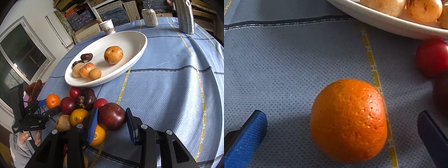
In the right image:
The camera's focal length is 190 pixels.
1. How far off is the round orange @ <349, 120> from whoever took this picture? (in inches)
Approximately 3.2 in.
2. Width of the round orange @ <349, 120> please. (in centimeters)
Looks like 3.9 cm.
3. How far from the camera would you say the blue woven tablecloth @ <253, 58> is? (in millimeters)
151 mm, roughly.
